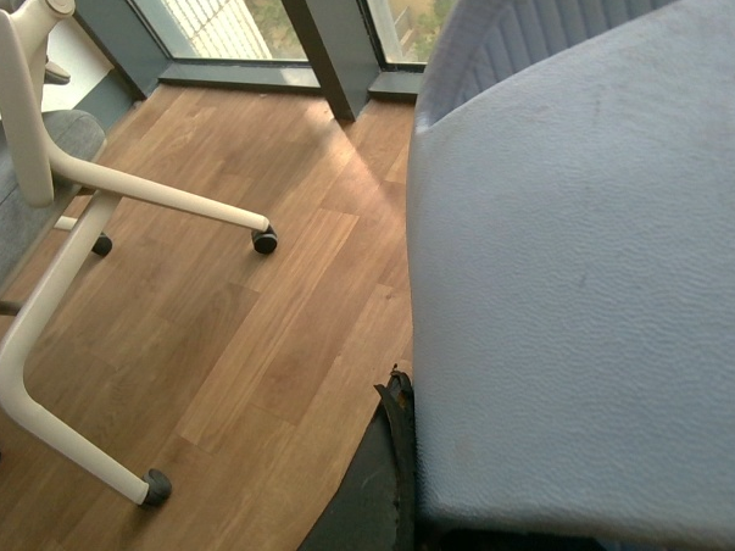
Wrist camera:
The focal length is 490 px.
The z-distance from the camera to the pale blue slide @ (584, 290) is 2.4 inches.
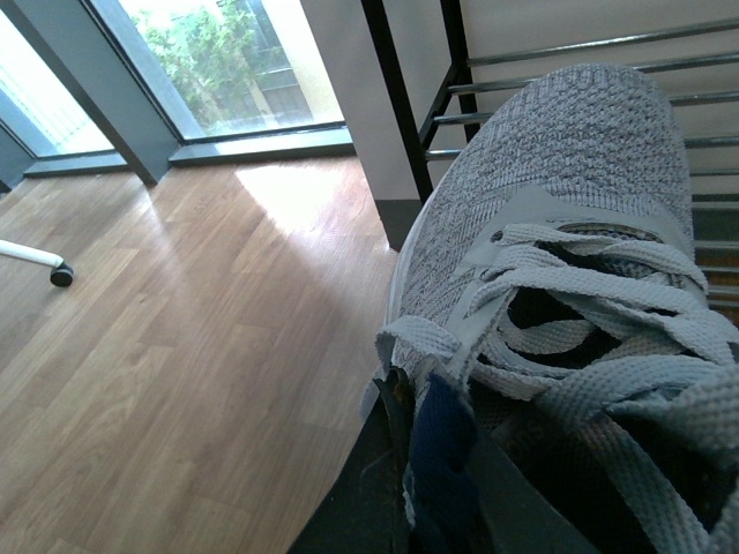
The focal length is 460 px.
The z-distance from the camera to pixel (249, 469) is 28.2 inches.
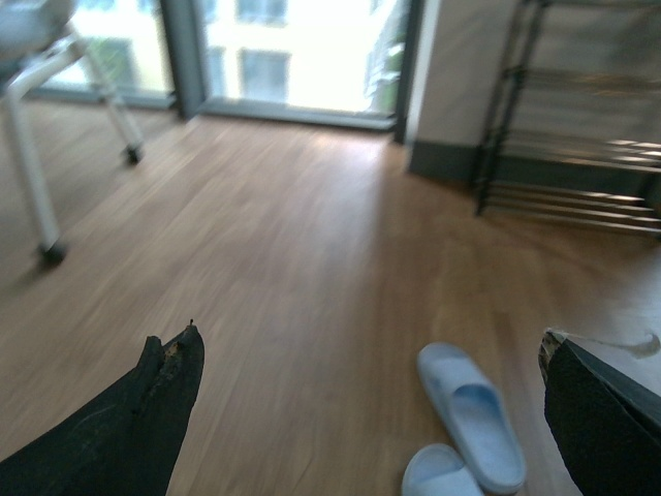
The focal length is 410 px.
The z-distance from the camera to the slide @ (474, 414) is 23.0 inches.
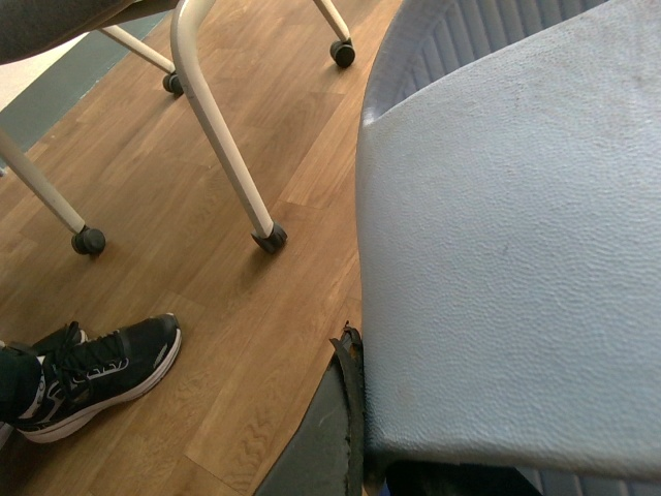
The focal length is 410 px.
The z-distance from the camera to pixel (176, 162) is 36.8 inches.
